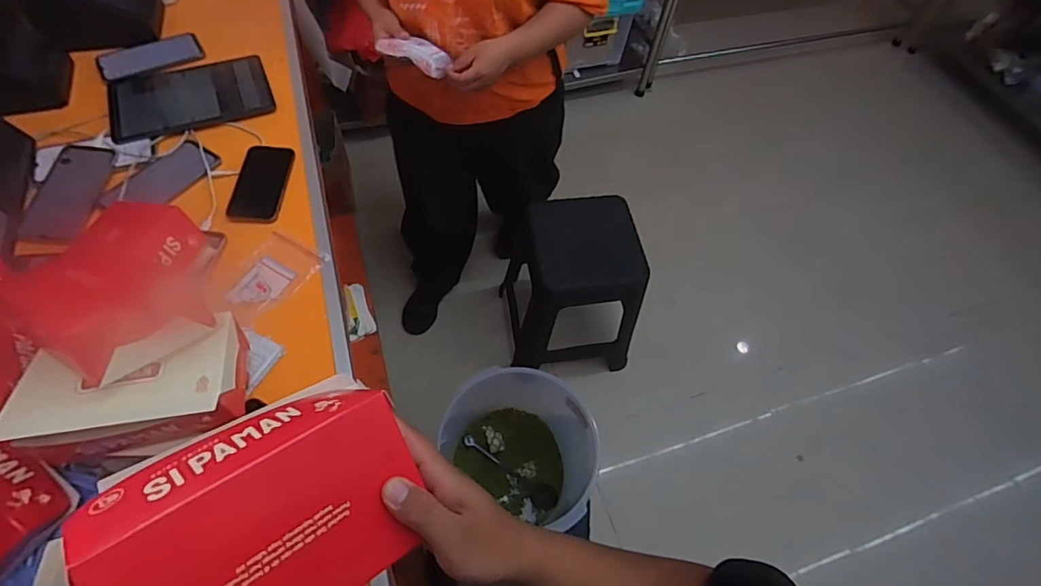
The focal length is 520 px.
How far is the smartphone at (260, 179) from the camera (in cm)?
82.0
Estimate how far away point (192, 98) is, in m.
0.895
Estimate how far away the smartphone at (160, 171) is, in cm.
81.6
